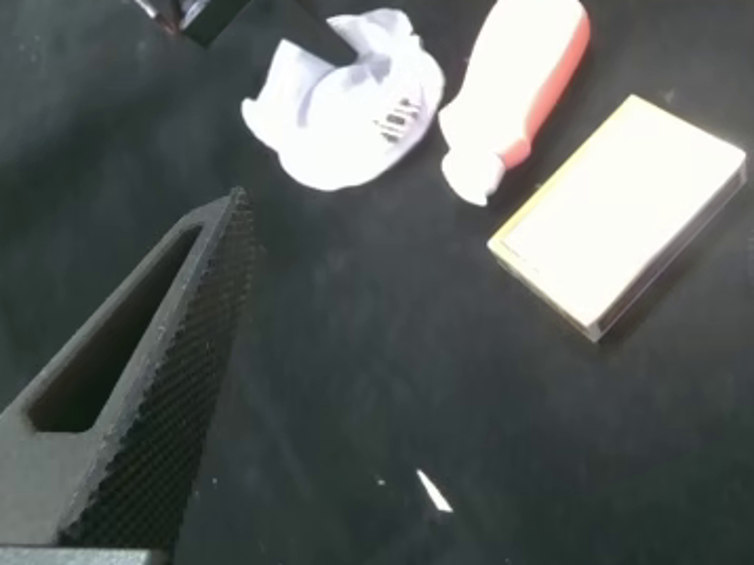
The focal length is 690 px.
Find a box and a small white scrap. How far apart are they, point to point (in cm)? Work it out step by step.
Box: at (620, 211), depth ~ 28.2 cm
Small white scrap: at (437, 492), depth ~ 27.5 cm
Gap across the image ~ 13.6 cm
Depth gap = 28.2 - 27.5 = 0.7 cm
Total distance = sqrt(gap across the image**2 + depth gap**2) = sqrt(13.6**2 + 0.7**2) = 13.6 cm
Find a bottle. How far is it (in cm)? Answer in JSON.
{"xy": [514, 81], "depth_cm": 32.5}
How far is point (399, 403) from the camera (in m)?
0.300
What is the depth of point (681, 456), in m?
0.246
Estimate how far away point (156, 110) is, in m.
0.470
